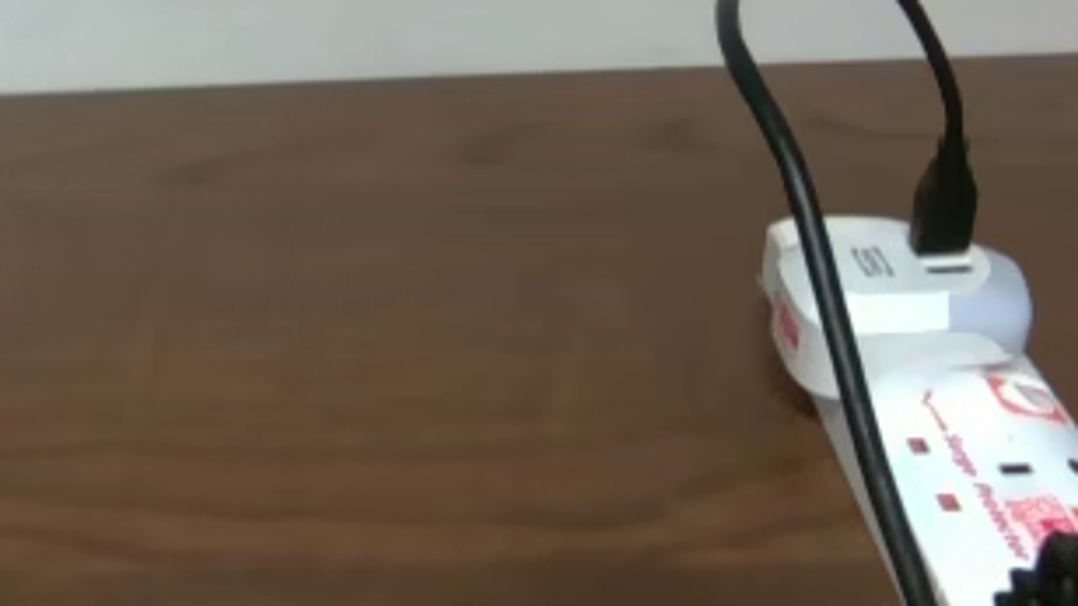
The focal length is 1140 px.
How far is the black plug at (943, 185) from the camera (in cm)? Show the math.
True size ≈ 3.3 cm
Opposite edges: (943, 141), (943, 253)
Size in the image = 253 - 141 = 112 px
Distance = focal length × true size / size in the image = 1140 × 3.3 / 112 = 33.6 cm
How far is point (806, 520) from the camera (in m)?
0.324
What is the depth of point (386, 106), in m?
0.592
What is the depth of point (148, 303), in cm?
44.6
